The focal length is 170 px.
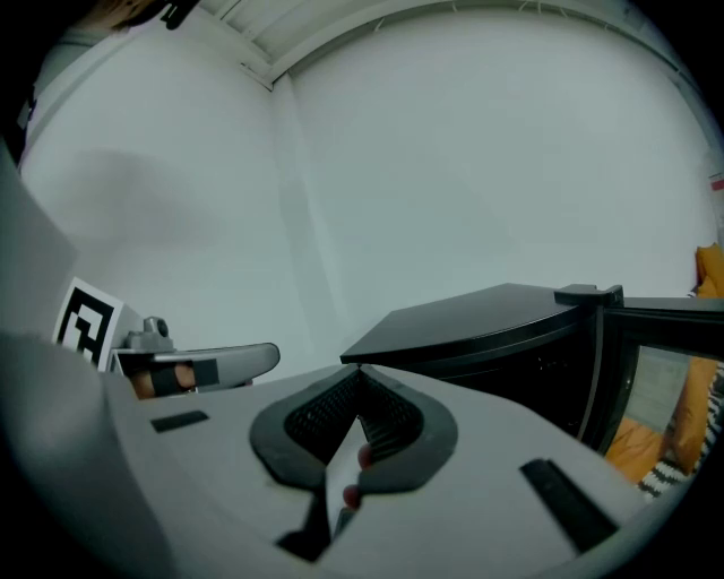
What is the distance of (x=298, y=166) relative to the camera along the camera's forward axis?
0.64 m

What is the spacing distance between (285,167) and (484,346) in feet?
3.06

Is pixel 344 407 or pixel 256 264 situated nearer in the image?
pixel 344 407

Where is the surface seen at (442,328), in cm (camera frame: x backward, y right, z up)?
(-24.3, 12.4, -6.7)

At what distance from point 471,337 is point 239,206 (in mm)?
719

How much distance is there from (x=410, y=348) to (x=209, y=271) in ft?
1.69

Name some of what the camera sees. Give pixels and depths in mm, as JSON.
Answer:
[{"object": "fridge", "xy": [497, 322], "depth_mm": 189}]

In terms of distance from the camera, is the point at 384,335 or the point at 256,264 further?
the point at 256,264

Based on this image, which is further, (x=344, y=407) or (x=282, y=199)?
(x=282, y=199)

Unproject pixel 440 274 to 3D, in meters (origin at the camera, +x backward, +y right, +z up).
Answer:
(-0.500, 0.244, 0.034)

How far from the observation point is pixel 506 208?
1.310 feet

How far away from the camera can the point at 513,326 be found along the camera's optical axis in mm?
160

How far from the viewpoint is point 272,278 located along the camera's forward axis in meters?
0.56

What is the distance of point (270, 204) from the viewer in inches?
24.46

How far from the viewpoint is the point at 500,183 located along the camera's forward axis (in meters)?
0.40

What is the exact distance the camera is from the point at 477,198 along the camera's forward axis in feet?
1.42

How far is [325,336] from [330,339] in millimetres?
26

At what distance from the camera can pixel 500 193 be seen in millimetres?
401
